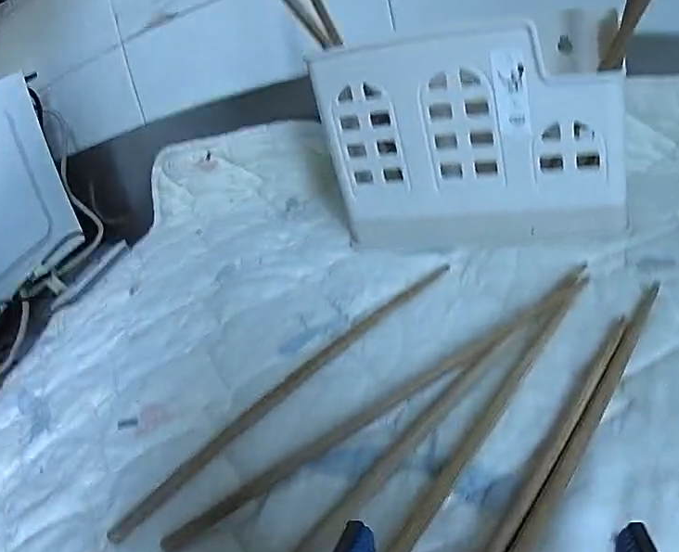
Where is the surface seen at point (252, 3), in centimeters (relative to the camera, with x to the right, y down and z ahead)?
(-10.1, -27.5, 52.9)

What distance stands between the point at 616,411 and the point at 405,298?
14.6cm

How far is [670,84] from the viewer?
37.7 cm

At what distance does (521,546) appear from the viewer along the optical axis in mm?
160

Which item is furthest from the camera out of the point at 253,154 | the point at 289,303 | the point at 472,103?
the point at 253,154

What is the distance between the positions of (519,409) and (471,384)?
0.028m

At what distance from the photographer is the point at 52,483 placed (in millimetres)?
281

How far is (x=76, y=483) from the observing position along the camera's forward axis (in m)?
0.274

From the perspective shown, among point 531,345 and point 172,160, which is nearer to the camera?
point 531,345

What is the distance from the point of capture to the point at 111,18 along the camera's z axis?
59.8cm

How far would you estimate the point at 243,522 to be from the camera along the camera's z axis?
0.215 meters

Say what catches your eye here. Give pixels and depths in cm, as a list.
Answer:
- white plastic utensil holder [475, 151]: 33.3 cm

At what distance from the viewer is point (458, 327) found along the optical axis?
286 millimetres

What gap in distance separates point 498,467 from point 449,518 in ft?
0.094

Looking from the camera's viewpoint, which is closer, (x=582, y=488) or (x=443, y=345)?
(x=582, y=488)

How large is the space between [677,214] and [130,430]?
0.365 meters

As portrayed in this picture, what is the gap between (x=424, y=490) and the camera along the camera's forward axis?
0.201 m

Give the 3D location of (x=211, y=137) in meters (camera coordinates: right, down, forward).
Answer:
(-0.144, -0.152, 0.602)
